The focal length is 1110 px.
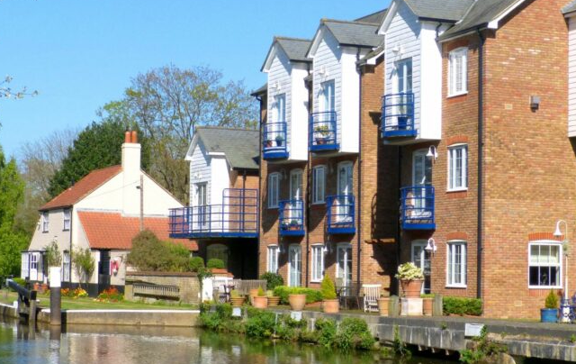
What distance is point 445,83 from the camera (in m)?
34.3

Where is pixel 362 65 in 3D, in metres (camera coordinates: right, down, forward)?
(2.56, -4.02, 38.07)

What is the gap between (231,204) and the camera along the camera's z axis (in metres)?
49.5

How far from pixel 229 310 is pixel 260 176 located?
9838mm

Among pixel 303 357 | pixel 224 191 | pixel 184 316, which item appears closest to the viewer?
pixel 303 357

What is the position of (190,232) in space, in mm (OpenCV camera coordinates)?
(-4431, 2310, 50316)

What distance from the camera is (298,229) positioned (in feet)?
139

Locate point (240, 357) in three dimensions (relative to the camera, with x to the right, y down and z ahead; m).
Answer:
(-1.25, 4.65, 29.34)

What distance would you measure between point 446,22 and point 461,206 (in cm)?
595

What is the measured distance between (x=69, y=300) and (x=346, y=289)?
16808 millimetres

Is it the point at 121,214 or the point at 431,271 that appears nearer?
the point at 431,271

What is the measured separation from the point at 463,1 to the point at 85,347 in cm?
1617

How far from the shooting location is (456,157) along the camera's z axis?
33.7 m

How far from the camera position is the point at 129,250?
57166 millimetres

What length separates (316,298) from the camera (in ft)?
122

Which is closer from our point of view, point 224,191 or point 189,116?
point 224,191

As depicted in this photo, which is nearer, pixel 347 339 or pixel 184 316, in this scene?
pixel 347 339

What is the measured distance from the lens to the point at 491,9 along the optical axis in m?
33.4

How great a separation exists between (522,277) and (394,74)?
812 centimetres

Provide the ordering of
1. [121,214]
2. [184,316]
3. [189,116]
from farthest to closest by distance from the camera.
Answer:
[189,116] > [121,214] > [184,316]

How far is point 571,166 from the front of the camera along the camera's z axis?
33119 millimetres

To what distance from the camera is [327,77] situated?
39.9 metres

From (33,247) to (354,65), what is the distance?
34.5 meters
